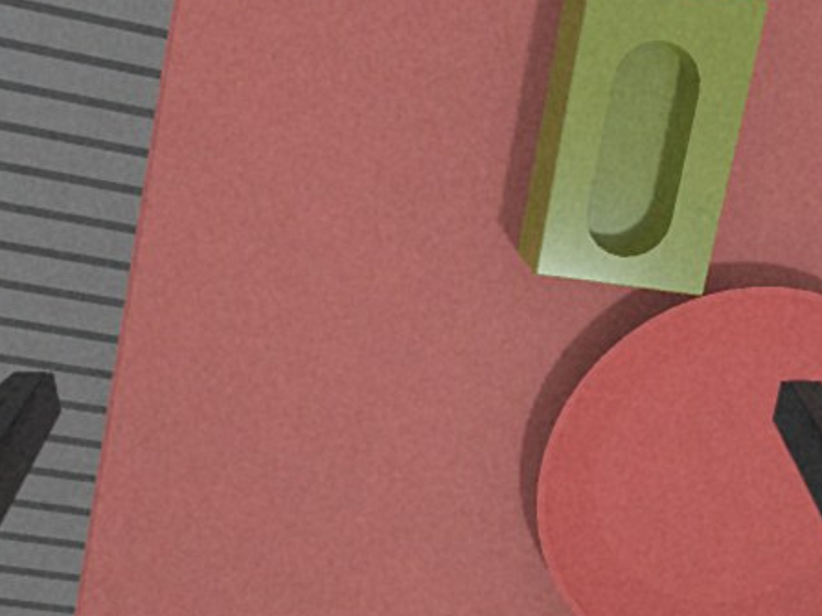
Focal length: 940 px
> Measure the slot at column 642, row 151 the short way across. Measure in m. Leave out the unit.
0.026
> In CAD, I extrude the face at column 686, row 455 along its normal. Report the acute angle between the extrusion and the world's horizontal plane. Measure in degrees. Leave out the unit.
90
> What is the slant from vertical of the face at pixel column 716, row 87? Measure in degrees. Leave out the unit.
90
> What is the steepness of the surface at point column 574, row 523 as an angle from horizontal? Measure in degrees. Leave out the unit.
23
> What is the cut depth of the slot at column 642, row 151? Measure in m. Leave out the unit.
0.011
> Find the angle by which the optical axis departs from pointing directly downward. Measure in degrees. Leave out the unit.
19
